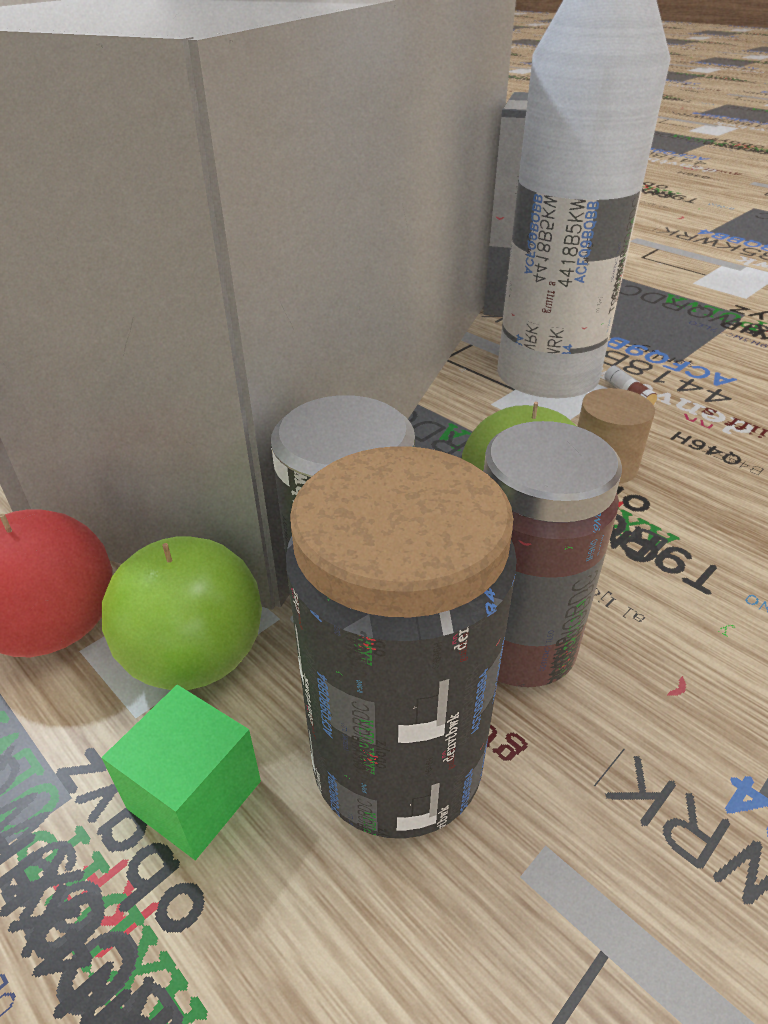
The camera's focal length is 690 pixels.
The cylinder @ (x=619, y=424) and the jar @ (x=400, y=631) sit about 300 millimeters from each other.
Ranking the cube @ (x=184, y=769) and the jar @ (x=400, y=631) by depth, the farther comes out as the cube.
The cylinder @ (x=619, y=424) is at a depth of 451 millimeters.
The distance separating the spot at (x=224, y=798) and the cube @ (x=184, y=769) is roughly 27 millimeters.
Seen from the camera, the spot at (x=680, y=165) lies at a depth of 1137 millimeters.
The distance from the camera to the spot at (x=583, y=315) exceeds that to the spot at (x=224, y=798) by 235 millimeters.
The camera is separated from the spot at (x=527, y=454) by 292 millimeters.
